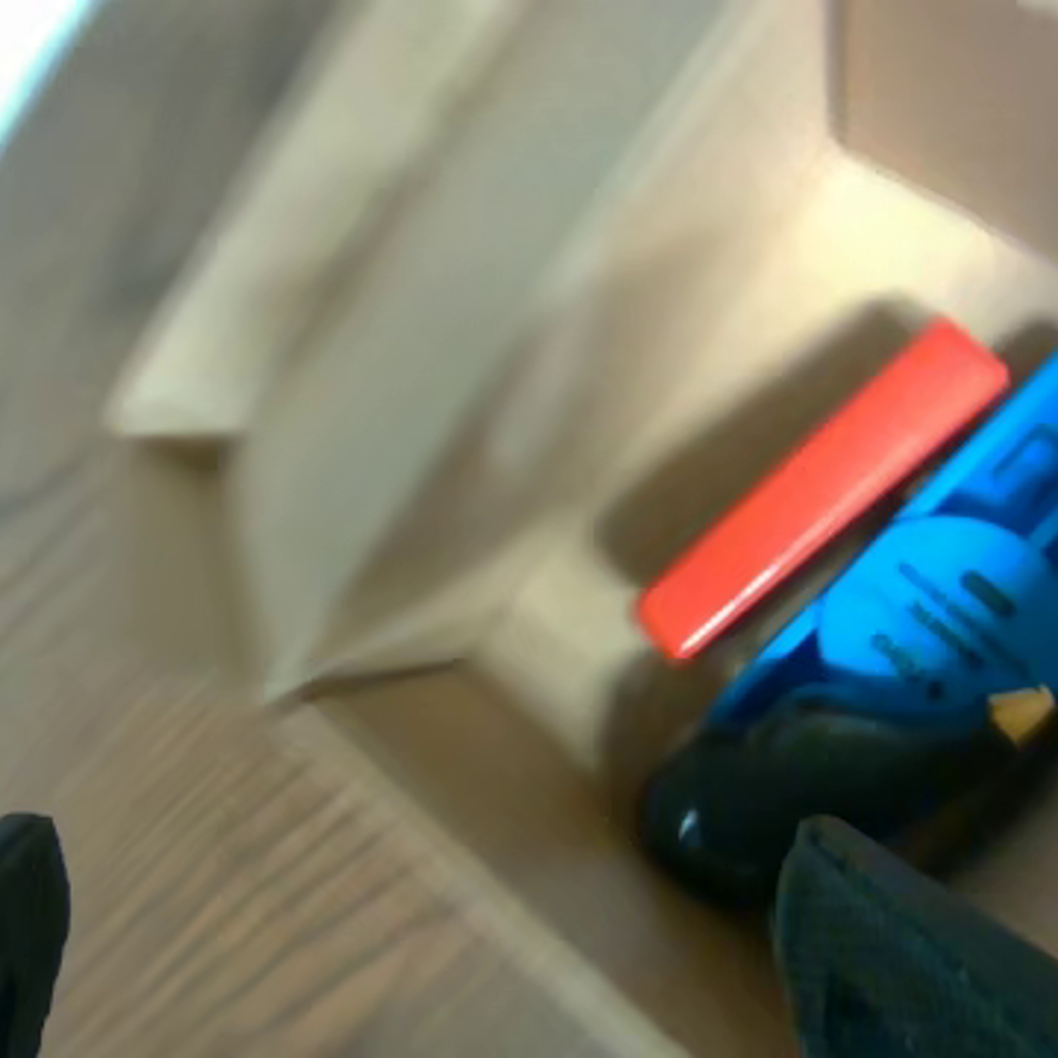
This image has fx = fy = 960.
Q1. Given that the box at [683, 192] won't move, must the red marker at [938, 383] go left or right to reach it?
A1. left

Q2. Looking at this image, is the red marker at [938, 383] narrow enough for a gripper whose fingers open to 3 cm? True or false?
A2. True

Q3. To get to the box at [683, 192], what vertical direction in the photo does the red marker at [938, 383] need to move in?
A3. up

